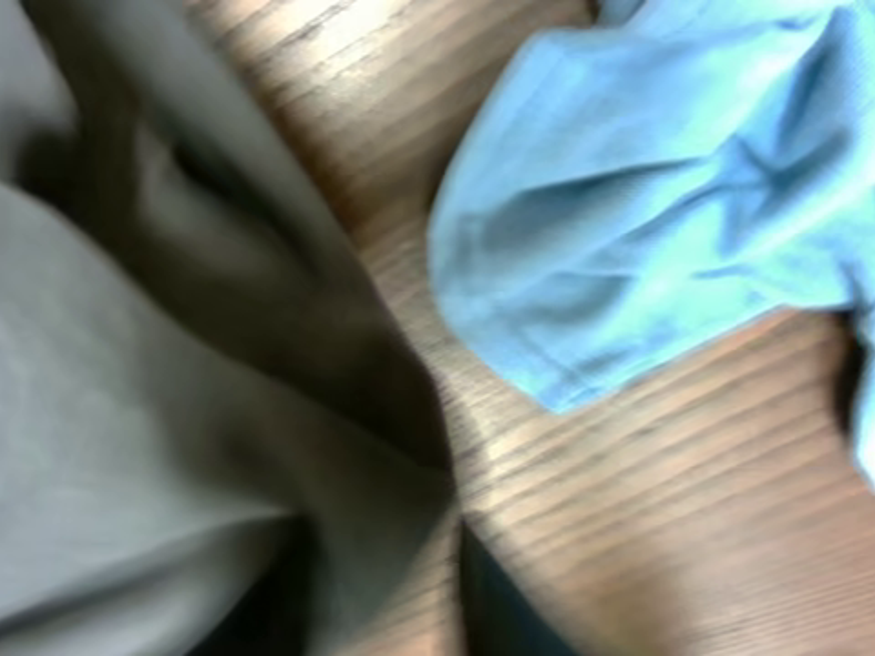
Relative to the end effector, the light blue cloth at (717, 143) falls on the right.
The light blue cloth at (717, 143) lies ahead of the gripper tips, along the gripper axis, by 67 mm.
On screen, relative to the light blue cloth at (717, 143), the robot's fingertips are lower.
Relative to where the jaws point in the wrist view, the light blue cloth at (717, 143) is 54 mm up.
